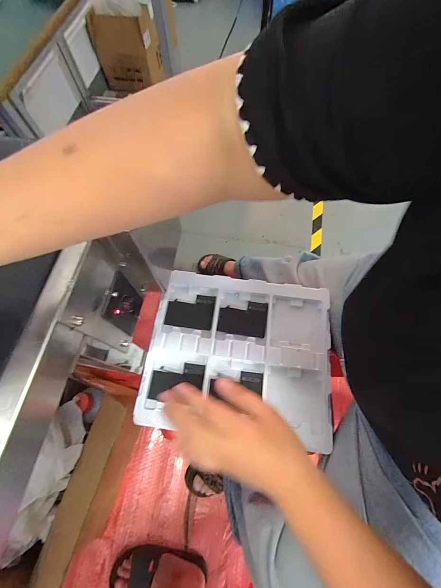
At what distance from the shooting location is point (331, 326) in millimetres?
486

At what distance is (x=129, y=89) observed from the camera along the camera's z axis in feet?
5.050

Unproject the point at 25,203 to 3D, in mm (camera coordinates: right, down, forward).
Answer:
(-109, -51, 148)

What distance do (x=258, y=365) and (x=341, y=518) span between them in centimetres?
25.2

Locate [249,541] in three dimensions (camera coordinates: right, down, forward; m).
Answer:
(0.045, 0.392, 0.418)

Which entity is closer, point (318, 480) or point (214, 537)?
point (318, 480)

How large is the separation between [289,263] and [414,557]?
0.525 meters

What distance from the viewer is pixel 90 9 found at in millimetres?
1189

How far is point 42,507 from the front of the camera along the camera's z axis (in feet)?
1.760

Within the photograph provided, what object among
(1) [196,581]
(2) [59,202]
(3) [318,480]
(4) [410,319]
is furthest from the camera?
(1) [196,581]

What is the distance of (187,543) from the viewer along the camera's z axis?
751 mm

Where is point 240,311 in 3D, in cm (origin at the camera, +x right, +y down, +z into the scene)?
(3.8, 3.3, 50.2)

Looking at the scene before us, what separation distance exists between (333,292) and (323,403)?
7.89 inches

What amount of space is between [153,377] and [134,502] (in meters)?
0.585

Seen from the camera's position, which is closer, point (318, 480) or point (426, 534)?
point (318, 480)

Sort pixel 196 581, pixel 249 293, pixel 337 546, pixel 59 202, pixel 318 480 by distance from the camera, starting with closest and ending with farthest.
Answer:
pixel 59 202, pixel 337 546, pixel 318 480, pixel 249 293, pixel 196 581

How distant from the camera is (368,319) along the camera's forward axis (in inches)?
17.47

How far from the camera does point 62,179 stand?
15.1 centimetres

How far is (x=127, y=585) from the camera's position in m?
0.699

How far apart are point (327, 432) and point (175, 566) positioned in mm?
640

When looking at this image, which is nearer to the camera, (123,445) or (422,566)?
(422,566)

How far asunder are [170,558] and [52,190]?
958 millimetres

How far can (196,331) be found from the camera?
0.486 m
